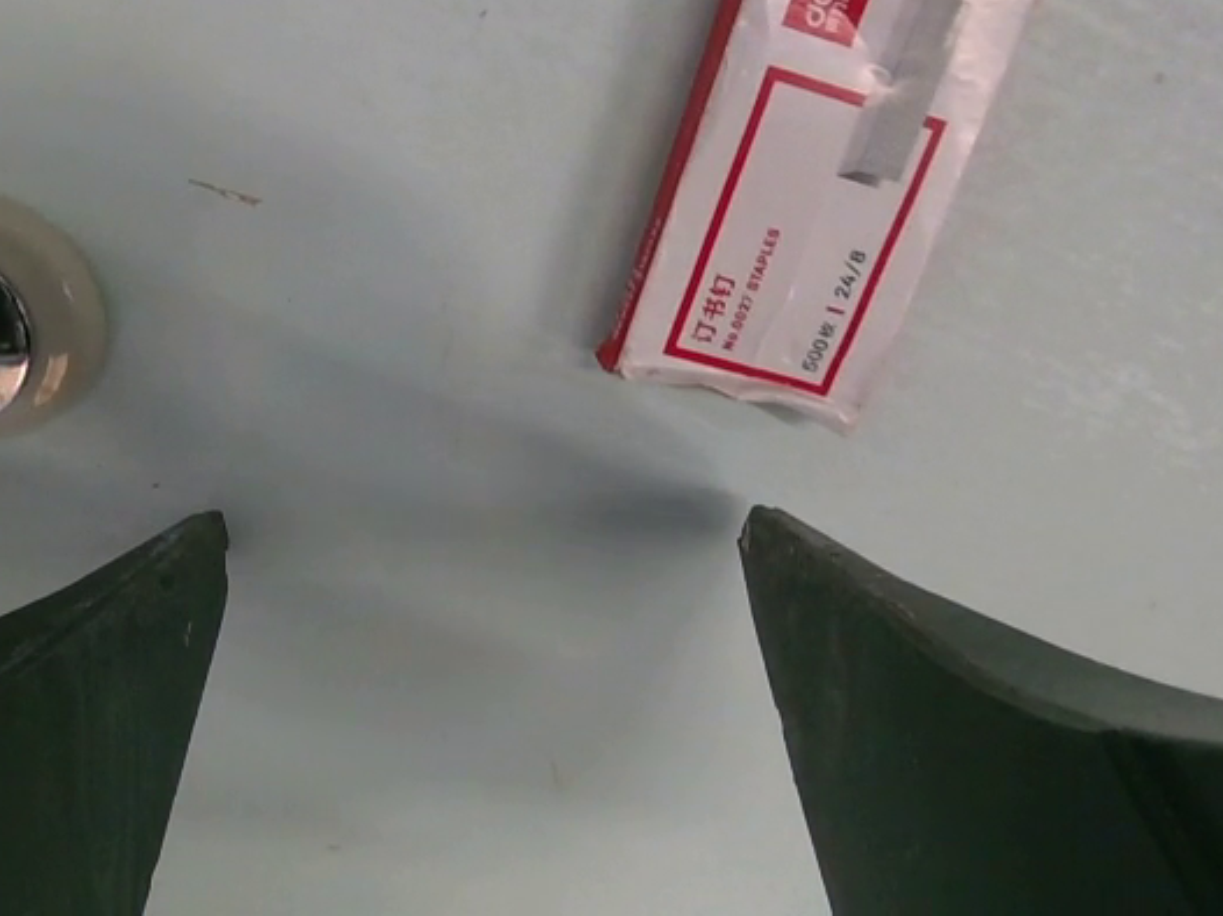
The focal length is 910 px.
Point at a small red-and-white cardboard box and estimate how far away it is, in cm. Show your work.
Location: (861, 45)
Edges: (682, 126), (943, 217)
Size in pixels = sqrt((943 - 682)^2 + (217 - 126)^2) = 276 px
Actual size: about 4.0 cm
Distance from the camera = focal length * actual size / size in pixels = 910 * 4.0 / 276 = 13.2 cm
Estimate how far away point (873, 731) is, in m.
0.096
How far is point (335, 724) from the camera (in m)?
0.168
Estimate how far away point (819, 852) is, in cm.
11.4
